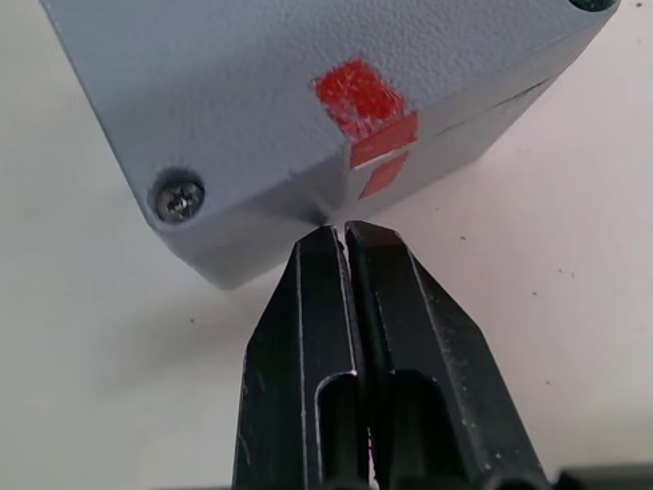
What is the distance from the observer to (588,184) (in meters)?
0.126

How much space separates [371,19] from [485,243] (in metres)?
0.066

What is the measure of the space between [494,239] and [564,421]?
0.041 meters

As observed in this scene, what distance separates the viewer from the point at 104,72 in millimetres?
68

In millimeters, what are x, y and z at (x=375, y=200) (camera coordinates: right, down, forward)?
(10, -9, 105)

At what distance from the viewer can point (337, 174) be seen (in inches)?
2.98

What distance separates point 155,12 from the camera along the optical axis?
7.1cm

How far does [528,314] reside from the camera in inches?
4.65

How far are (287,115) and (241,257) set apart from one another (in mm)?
27

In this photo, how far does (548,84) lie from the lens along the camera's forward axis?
94 millimetres

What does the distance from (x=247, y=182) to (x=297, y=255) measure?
2.3 centimetres

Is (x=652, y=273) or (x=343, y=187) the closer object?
(x=343, y=187)

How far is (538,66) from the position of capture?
79 mm

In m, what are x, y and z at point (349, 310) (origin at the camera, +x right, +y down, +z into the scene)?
(0.003, 0.009, 0.075)

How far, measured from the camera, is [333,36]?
7.1 centimetres

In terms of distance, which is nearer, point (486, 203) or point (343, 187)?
point (343, 187)

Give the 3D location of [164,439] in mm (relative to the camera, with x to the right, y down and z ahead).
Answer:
(-34, 41, 110)

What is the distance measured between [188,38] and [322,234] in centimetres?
4.0

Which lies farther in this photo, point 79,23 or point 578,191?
point 578,191

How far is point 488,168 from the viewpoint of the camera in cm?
12.6

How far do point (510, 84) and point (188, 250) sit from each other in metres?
0.054
